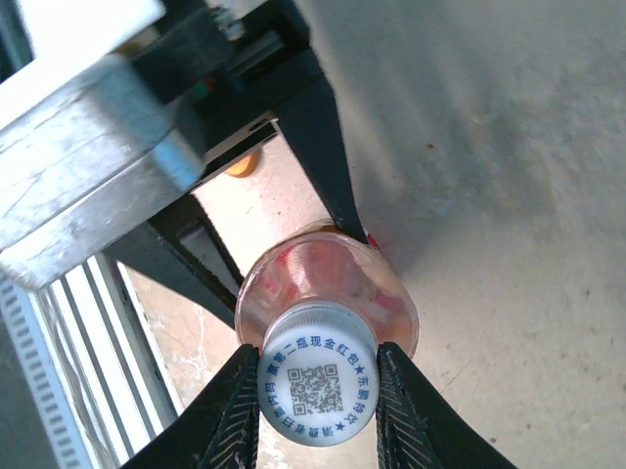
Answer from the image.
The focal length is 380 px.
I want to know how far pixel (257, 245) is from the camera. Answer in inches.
~11.5 inches
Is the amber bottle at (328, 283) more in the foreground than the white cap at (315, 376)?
no
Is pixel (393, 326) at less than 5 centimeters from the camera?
no
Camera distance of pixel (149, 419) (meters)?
~0.329 meters
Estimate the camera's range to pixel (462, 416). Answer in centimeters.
~25.9 centimeters
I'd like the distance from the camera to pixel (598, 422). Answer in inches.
~9.3 inches
